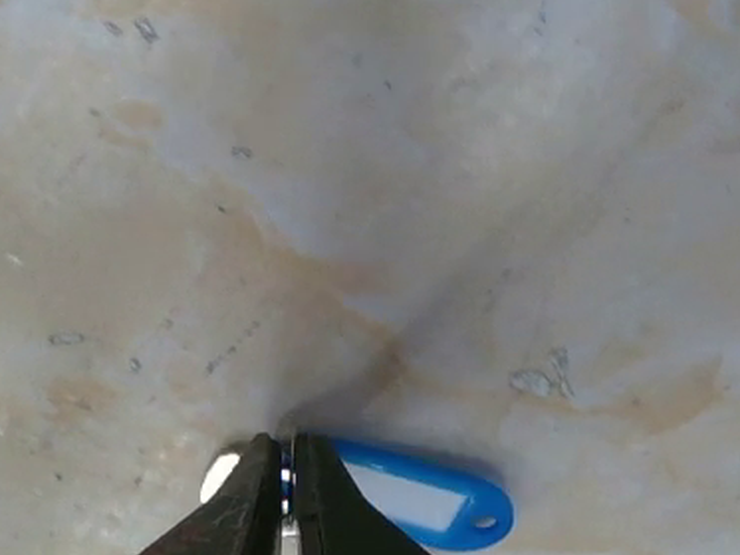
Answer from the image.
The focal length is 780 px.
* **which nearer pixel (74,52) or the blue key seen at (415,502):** pixel (74,52)
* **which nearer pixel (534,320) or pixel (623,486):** pixel (534,320)
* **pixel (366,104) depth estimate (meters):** 0.12
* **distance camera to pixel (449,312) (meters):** 0.14
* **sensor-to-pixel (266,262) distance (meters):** 0.13
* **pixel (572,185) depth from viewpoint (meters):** 0.13
